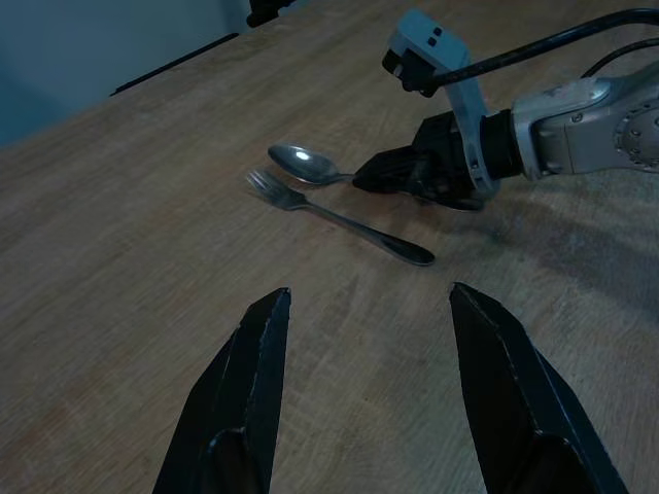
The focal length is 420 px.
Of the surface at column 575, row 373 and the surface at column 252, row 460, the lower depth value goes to the surface at column 252, row 460.
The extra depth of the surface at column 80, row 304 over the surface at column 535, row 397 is 22 cm.
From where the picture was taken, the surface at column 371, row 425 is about 22 cm away.
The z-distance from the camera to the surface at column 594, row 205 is 33 cm.
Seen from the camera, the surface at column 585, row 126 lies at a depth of 25 cm.
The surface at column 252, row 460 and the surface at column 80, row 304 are 27 cm apart.
